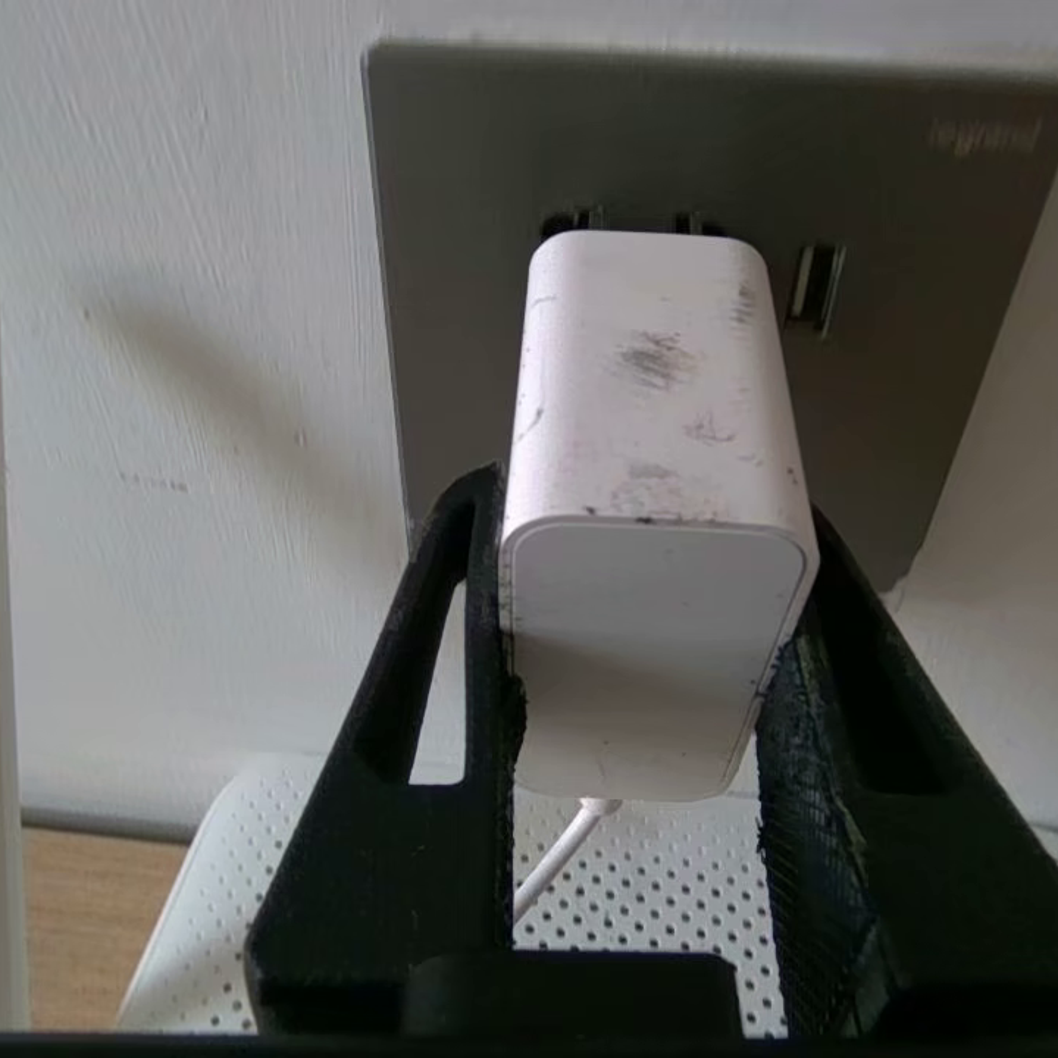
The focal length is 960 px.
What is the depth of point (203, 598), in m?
0.184
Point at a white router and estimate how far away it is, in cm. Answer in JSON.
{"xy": [628, 898], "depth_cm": 19.5}
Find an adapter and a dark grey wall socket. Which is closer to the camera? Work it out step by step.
Adapter: pixel (657, 443), depth: about 9.2 cm
Dark grey wall socket: pixel (922, 296), depth: about 12.1 cm
Comparison: 9.2 < 12.1
Closer to the camera: adapter
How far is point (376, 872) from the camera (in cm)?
7.2
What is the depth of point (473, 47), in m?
0.110
